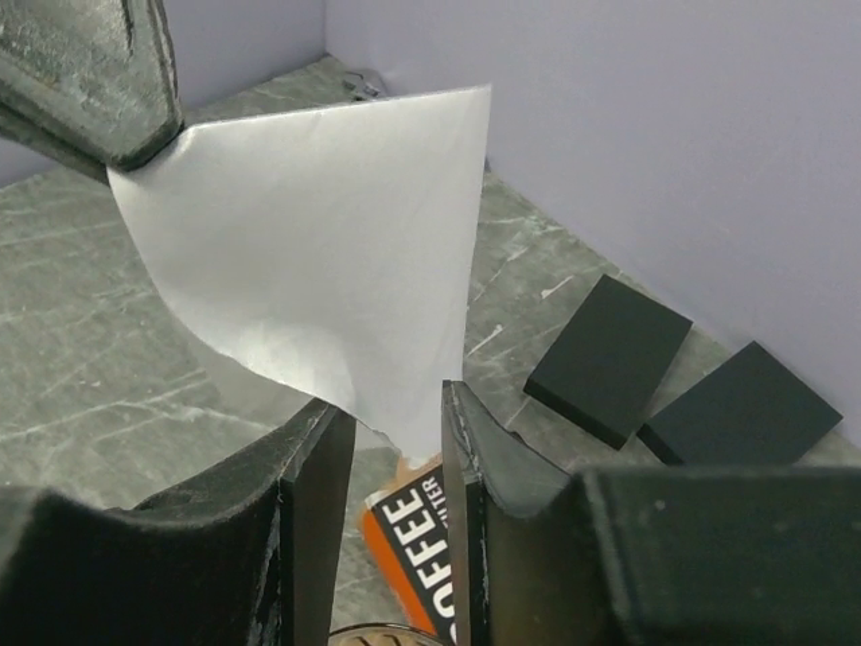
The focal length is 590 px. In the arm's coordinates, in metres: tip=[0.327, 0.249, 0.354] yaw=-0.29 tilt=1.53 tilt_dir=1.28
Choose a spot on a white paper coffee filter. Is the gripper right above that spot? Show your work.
White paper coffee filter: at (338, 256)
Where the gripper would land: (389, 634)
Offset right in the image ≈ -0.011 m
Offset up in the image ≈ 0.000 m
Image right, in the arm's axes = (cos(yaw), sin(yaw)) = (cos(-0.29), sin(-0.29)) = (0.958, -0.286)
Image up, in the arm's axes = (-sin(yaw), cos(yaw)) = (0.286, 0.958)
Move = offset right × image right + offset up × image up = -0.011 × (0.958, -0.286) + 0.000 × (0.286, 0.958) = (-0.011, 0.003) m
Target = tip + move = (0.327, 0.249) + (-0.011, 0.003) = (0.316, 0.252) m
Length of the move = √((-0.011)² + 0.003²) = 0.011 m
Lined up (within 0.02 m)? 0.011 < 0.02, so yes
